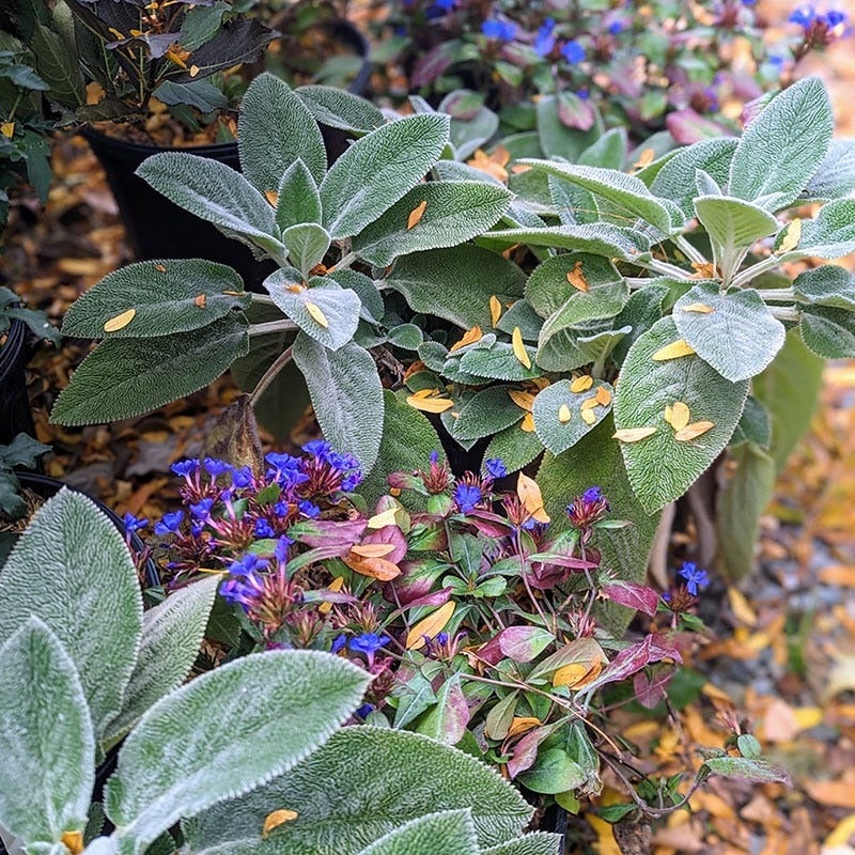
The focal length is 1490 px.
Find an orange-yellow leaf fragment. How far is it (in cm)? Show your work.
Position in the image: (531, 497)
Edge pixels: (519, 472), (543, 522)
Apparent span = √((543 − 519)² + (522 − 472)²) = 55 px
True span ≈ 3.2 cm
Depth = focal length × true span / apparent span = 1490 × 3.2 / 55 = 86.7 cm
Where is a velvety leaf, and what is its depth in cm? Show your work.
Position in the image: (227, 752)
Edge pixels: (107, 808), (353, 665)
Apparent span = √((353 − 107)² + (808 − 665)²) = 285 px
True span ≈ 13.8 cm
Depth = focal length × true span / apparent span = 1490 × 13.8 / 285 = 72.1 cm
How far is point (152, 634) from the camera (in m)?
0.78
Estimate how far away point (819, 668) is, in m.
1.26
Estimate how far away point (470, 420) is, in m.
0.93
